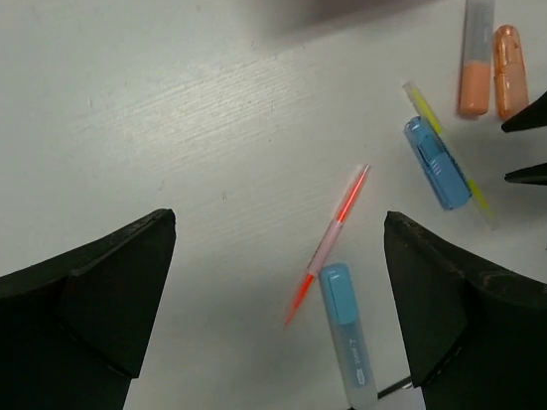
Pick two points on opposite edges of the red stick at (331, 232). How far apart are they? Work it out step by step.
Real span ~ 14.6 cm
Edge pixels: (284, 322), (368, 164)
Apparent span = sqrt((368 - 284)**2 + (322 - 164)**2) = 179 px
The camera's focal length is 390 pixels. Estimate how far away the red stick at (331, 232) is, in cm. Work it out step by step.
Depth = focal length * real span / apparent span = 390 * 14.6 / 179 = 31.8 cm
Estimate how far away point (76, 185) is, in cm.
28.8
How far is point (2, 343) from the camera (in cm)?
6.3
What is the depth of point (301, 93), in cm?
32.1
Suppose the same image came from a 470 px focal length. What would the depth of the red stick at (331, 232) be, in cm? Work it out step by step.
Depth = focal length * real span / apparent span = 470 * 14.6 / 179 = 38.3 cm
